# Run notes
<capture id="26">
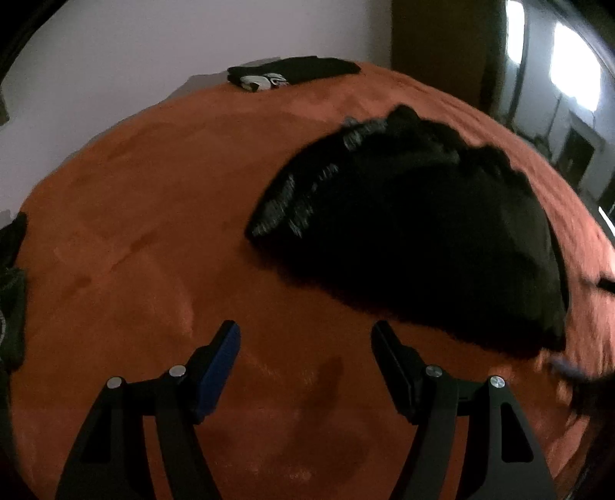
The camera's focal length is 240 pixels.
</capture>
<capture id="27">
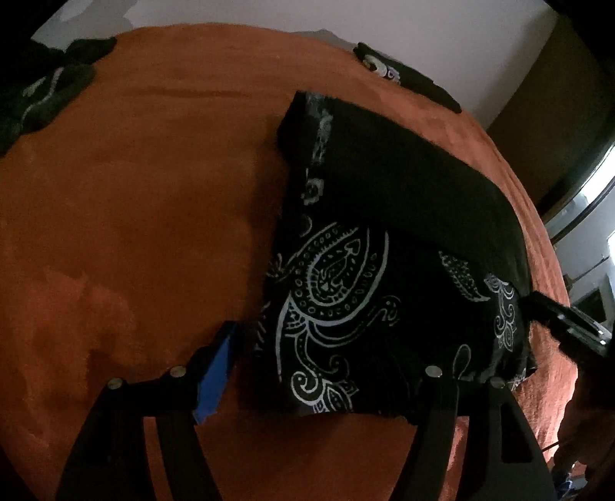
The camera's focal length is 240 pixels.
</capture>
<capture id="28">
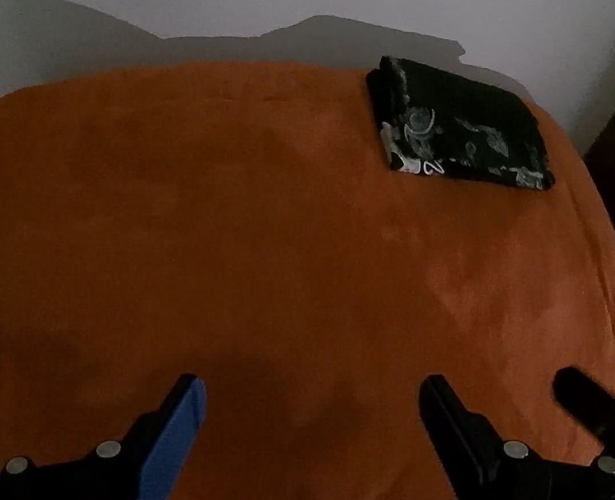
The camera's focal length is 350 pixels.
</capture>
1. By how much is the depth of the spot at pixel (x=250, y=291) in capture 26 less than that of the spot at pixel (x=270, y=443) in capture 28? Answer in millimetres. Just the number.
147
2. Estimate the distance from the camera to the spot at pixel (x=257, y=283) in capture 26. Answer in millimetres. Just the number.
168
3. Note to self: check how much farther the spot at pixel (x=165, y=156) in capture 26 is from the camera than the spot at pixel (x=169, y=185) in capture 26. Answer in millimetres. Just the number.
45
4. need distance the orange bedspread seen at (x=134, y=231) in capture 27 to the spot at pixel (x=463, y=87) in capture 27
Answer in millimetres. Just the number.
1350
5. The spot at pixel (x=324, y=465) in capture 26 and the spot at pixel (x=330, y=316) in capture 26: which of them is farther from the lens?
spot at pixel (x=330, y=316) in capture 26
